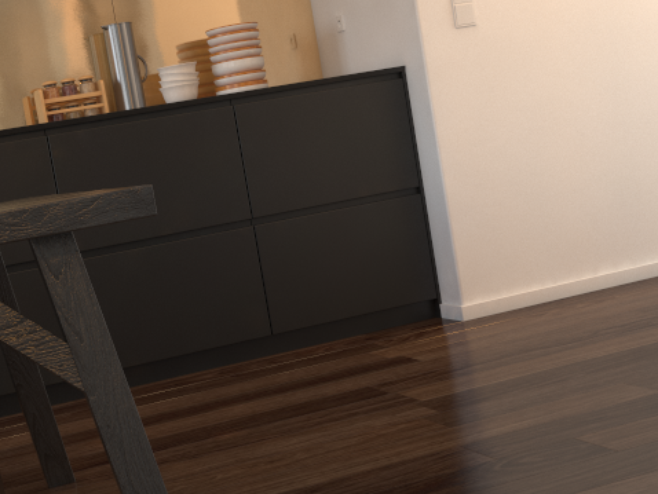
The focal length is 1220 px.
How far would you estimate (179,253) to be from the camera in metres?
3.94

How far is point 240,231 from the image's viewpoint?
4020 millimetres

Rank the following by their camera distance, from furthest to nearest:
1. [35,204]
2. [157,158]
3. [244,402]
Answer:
[157,158], [244,402], [35,204]

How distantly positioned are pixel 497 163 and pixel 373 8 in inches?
28.0

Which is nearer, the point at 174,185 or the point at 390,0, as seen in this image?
the point at 174,185

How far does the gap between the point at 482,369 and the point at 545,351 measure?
221mm

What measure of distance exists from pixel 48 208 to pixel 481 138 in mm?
2657

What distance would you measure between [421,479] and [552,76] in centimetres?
222

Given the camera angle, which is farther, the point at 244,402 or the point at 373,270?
the point at 373,270

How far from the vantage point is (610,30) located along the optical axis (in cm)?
440

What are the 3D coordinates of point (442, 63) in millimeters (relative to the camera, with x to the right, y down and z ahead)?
(376, -613, 4141)

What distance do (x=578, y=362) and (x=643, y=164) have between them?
140 cm

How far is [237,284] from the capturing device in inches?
158

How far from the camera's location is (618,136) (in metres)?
4.42

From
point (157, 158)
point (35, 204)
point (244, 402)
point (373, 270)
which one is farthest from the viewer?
point (373, 270)

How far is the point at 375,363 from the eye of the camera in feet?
12.1

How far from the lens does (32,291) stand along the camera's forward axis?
148 inches

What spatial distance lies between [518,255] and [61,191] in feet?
5.19

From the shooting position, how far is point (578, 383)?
305 centimetres

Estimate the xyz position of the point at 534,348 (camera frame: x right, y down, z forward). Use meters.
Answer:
(0.58, 0.29, 3.55)

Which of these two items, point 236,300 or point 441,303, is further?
point 441,303

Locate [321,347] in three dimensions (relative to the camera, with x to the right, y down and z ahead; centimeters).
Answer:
(-3, 34, 411)

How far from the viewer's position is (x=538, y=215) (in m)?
4.30
